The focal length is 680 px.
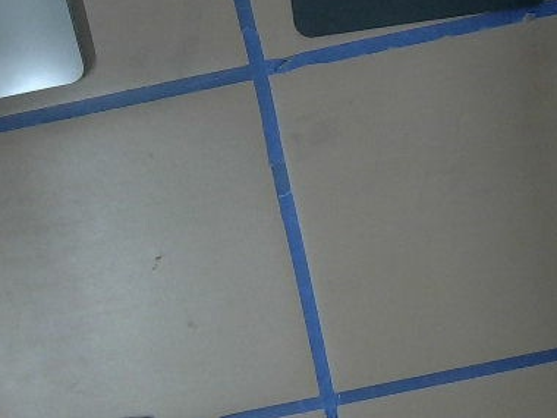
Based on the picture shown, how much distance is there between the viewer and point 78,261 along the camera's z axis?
1.553 feet

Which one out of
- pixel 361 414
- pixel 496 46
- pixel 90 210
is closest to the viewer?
pixel 496 46

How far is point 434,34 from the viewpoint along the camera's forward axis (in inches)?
16.99

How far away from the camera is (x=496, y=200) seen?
0.457 m

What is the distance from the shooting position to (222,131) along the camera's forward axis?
450 millimetres

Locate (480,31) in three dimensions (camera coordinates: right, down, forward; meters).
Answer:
(0.130, -0.114, 0.431)

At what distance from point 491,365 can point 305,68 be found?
9.80 inches

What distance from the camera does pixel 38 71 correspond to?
1.436 ft

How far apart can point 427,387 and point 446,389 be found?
0.55 inches

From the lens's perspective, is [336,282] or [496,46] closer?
[496,46]

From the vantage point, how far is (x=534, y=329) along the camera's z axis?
0.479 meters

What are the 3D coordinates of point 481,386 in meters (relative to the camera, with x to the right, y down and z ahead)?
(0.146, 0.128, 0.491)

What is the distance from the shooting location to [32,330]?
19.13 inches

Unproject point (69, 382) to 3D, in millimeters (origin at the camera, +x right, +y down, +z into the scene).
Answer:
(-148, 122, 495)

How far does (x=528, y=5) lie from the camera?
0.425 meters

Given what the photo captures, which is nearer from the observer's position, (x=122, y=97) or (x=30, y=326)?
(x=122, y=97)

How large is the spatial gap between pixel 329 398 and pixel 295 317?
0.217ft

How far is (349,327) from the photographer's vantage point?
1.578 ft

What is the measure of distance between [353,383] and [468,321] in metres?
0.092

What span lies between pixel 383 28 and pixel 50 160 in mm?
234

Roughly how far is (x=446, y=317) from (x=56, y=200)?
0.279 meters

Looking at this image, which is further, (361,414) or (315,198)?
(361,414)

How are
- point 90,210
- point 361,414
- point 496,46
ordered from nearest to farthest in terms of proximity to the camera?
point 496,46 < point 90,210 < point 361,414
